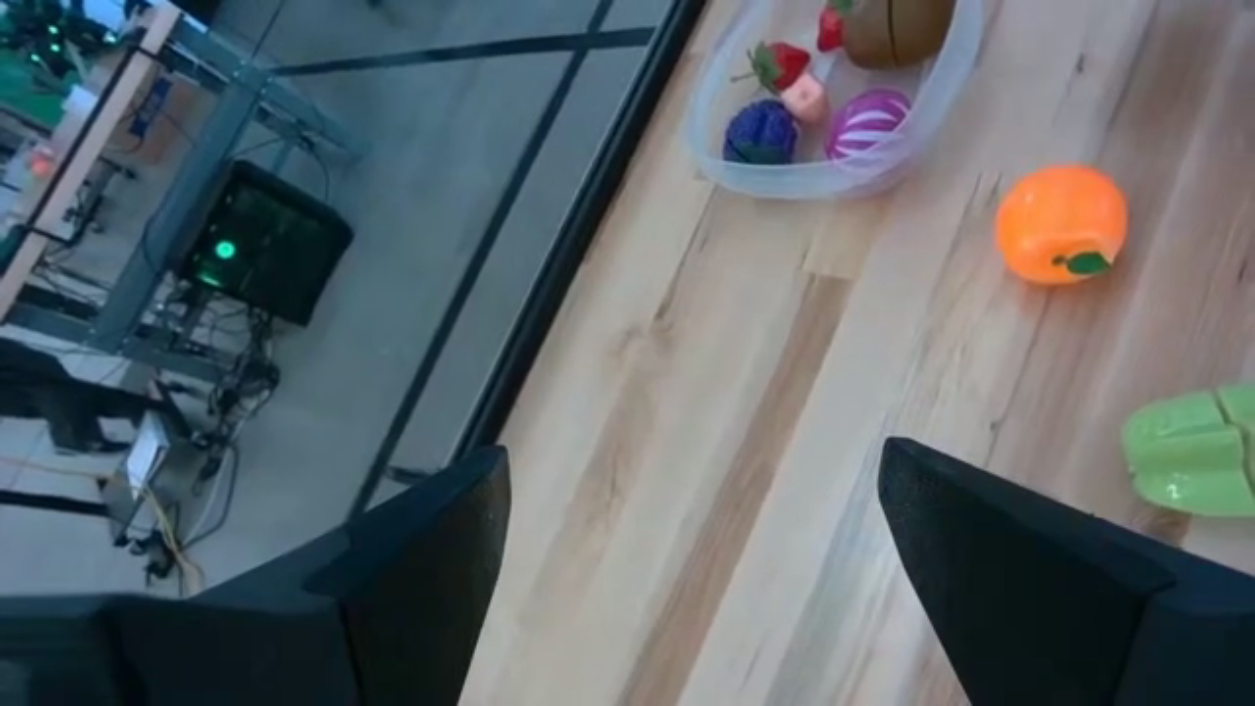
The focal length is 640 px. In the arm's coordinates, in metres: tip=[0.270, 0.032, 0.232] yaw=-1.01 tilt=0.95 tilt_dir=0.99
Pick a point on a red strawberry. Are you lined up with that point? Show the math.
Red strawberry: at (777, 59)
Going straight down, the gripper lands at: (925, 609)
Gap right in the picture ≈ -0.017 m
Gap up in the picture ≈ 0.351 m
Picture right, in the arm's axes = (cos(yaw), sin(yaw)) = (cos(-1.01), sin(-1.01)) = (0.532, -0.847)
Picture up, in the arm's axes = (-sin(yaw), cos(yaw)) = (0.847, 0.532)
Move = gap right * picture right + gap up * picture up = -0.017 * (0.532, -0.847) + 0.351 * (0.847, 0.532) = (0.288, 0.201) m
Target = tip + move = (0.270, 0.032) + (0.288, 0.201) = (0.558, 0.233) m
Distance to move = sqrt(0.288^2 + 0.201^2) = 0.351 m
Lined up (within 0.02 m)? 0.351 >= 0.02, so no
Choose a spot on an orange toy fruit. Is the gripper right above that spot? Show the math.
Orange toy fruit: at (1061, 226)
Going straight down, the gripper lands at: (925, 609)
Gap right in the picture ≈ 0.096 m
Gap up in the picture ≈ 0.150 m
Picture right, in the arm's axes = (cos(yaw), sin(yaw)) = (cos(-1.01), sin(-1.01)) = (0.532, -0.847)
Picture up, in the arm's axes = (-sin(yaw), cos(yaw)) = (0.847, 0.532)
Move = gap right * picture right + gap up * picture up = 0.096 * (0.532, -0.847) + 0.150 * (0.847, 0.532) = (0.178, -0.002) m
Target = tip + move = (0.270, 0.032) + (0.178, -0.002) = (0.448, 0.030) m
Distance to move = sqrt(0.178^2 + (-0.002)^2) = 0.178 m
Lined up (within 0.02 m)? 0.178 >= 0.02, so no
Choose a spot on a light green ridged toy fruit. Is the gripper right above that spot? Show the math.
Light green ridged toy fruit: at (1187, 438)
Going straight down, the gripper lands at: (925, 609)
Gap right in the picture ≈ 0.111 m
Gap up in the picture ≈ 0.051 m
Picture right, in the arm's axes = (cos(yaw), sin(yaw)) = (cos(-1.01), sin(-1.01)) = (0.532, -0.847)
Picture up, in the arm's axes = (-sin(yaw), cos(yaw)) = (0.847, 0.532)
Move = gap right * picture right + gap up * picture up = 0.111 * (0.532, -0.847) + 0.051 * (0.847, 0.532) = (0.102, -0.067) m
Target = tip + move = (0.270, 0.032) + (0.102, -0.067) = (0.372, -0.035) m
Distance to move = sqrt(0.102^2 + (-0.067)^2) = 0.122 m
Lined up (within 0.02 m)? 0.122 >= 0.02, so no
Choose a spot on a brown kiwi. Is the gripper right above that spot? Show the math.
Brown kiwi: at (895, 30)
Going straight down, the gripper lands at: (925, 609)
Gap right in the picture ≈ 0.056 m (measured parallel to the ground, though from here the point appears left of the landing spot)
Gap up in the picture ≈ 0.309 m
Picture right, in the arm's axes = (cos(yaw), sin(yaw)) = (cos(-1.01), sin(-1.01)) = (0.532, -0.847)
Picture up, in the arm's axes = (-sin(yaw), cos(yaw)) = (0.847, 0.532)
Move = gap right * picture right + gap up * picture up = 0.056 * (0.532, -0.847) + 0.309 * (0.847, 0.532) = (0.292, 0.117) m
Target = tip + move = (0.270, 0.032) + (0.292, 0.117) = (0.562, 0.149) m
Distance to move = sqrt(0.292^2 + 0.117^2) = 0.315 m
Lined up (within 0.02 m)? 0.315 >= 0.02, so no
